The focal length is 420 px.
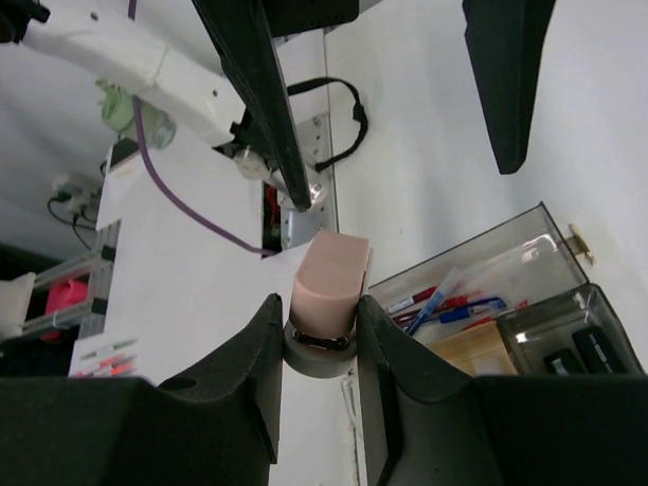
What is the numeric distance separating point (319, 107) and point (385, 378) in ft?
1.994

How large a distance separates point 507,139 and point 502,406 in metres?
0.128

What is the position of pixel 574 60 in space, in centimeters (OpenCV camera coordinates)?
(26.9, -19.6, 44.0)

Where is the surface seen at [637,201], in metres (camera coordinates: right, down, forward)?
(0.281, -0.037, 0.365)

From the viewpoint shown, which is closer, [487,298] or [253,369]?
[253,369]

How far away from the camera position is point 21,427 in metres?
0.032

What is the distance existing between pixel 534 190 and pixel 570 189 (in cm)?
3.2

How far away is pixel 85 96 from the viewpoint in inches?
36.88

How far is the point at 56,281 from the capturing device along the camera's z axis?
892mm

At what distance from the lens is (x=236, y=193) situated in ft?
2.242

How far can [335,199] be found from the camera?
563 millimetres

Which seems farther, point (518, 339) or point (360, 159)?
point (360, 159)

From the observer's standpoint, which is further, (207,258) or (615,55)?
(207,258)

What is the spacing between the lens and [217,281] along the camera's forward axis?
2.083 feet

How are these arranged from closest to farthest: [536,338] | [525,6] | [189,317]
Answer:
[525,6], [536,338], [189,317]

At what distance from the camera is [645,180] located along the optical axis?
367mm

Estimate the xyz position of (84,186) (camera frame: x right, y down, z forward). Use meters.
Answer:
(-0.704, -0.165, 1.223)

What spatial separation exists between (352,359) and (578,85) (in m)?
0.439

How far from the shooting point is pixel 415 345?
98mm

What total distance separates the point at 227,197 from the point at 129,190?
1.027 feet

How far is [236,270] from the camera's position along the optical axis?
2.034 ft

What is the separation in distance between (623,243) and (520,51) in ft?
1.049

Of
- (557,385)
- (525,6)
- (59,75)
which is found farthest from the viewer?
(59,75)
